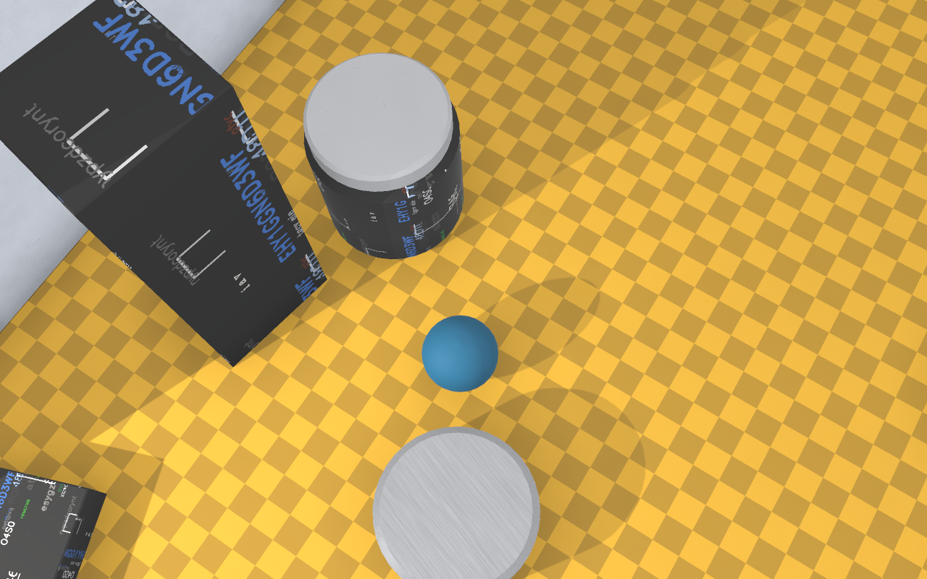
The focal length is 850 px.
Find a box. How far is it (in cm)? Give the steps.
Location: (161, 171)
Endpoints: (99, 239), (239, 100)
Span in pixels = √((239 − 99)² + (239 − 100)²) = 197 px
Actual span ≈ 7.5 cm
Depth = focal length × actual span / span in pixels = 850 × 7.5 / 197 = 32.4 cm
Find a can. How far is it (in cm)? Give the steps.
Location: (456, 507)
Endpoints: (374, 502), (539, 502)
Span in pixels = 539 − 374 = 165 px
Actual span ≈ 8.3 cm
Depth = focal length × actual span / span in pixels = 850 × 8.3 / 165 = 42.8 cm
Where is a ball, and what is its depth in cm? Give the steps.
Location: (460, 353)
Endpoints: (421, 353), (497, 353)
Span in pixels = 497 − 421 = 76 px
Actual span ≈ 4.1 cm
Depth = focal length × actual span / span in pixels = 850 × 4.1 / 76 = 45.9 cm
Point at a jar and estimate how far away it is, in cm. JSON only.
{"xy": [386, 154], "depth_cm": 42.5}
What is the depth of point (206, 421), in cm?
48.1
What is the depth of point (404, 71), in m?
0.442
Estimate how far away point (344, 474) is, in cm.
46.8
